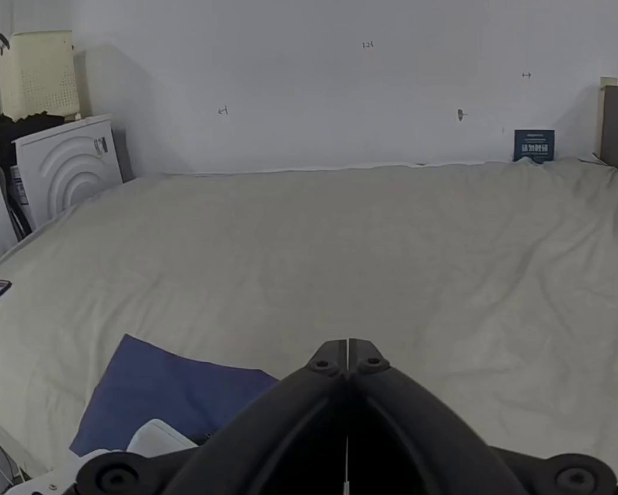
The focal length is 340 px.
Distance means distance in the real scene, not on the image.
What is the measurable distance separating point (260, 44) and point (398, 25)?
1.826 ft

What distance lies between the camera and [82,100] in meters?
1.53

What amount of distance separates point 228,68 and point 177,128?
394 millimetres

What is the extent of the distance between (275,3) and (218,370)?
1.30 m

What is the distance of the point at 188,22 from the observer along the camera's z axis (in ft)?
3.92

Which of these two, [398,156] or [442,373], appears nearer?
[442,373]

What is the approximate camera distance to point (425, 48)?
3.350 feet

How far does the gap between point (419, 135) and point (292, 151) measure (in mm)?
524

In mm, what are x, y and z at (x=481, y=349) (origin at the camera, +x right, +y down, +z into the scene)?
(211, 135, 373)

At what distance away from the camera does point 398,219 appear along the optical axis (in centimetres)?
73.3

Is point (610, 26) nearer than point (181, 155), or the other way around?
point (610, 26)

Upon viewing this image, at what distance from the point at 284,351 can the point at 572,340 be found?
1.260 feet

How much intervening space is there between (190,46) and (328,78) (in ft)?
2.15

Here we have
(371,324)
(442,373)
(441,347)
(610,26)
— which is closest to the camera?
(442,373)

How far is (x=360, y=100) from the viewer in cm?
118.2

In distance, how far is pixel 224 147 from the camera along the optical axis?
1427 mm

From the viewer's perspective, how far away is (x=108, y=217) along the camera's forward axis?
98.5cm

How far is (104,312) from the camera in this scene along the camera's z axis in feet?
1.75

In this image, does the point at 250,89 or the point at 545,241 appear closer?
the point at 545,241

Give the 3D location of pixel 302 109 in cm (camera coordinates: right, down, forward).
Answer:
(-3.3, -54.7, 125.7)

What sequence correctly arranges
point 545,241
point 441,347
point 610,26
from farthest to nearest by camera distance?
point 610,26, point 545,241, point 441,347

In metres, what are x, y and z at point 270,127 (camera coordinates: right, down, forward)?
(-0.168, -0.493, 1.328)

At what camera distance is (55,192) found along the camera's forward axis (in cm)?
112.8
